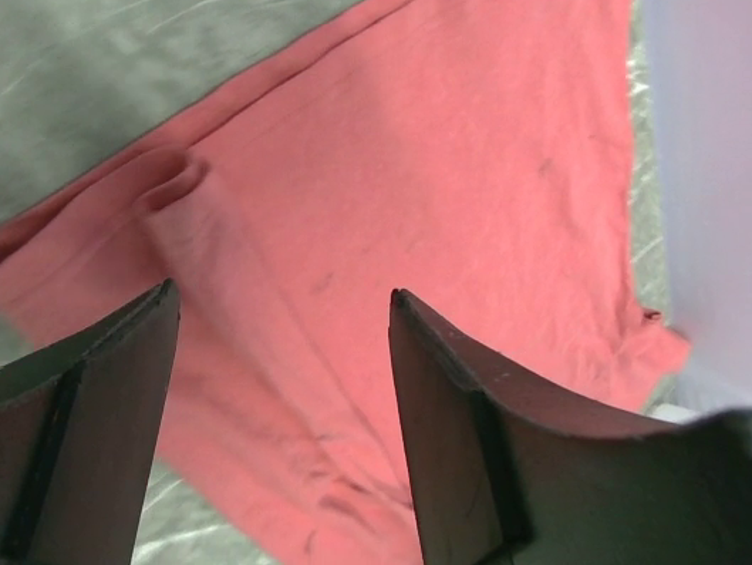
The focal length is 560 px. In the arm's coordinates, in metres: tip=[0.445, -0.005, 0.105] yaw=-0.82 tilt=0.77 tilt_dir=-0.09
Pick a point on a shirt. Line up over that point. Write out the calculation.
Shirt: pixel (449, 158)
Where the gripper would land: (161, 207)
Error right in the image ≈ 0.164 m
Error up in the image ≈ -0.006 m (as if seen from straight overhead; perspective puts the point's pixel above the landing spot)
Image right, in the arm's axes = (cos(yaw), sin(yaw)) = (cos(-0.82), sin(-0.82)) = (0.682, -0.731)
Image up, in the arm's axes = (-sin(yaw), cos(yaw)) = (0.731, 0.682)
Move = error right × image right + error up × image up = 0.164 × (0.682, -0.731) + (-0.006) × (0.731, 0.682) = (0.107, -0.124) m
New position = tip + move = (0.445, -0.005) + (0.107, -0.124) = (0.552, -0.129) m
Distance to move = √(0.107² + (-0.124)²) = 0.164 m
Lined up to begin with (within 0.02 m)? 0.164 ≥ 0.02, so no
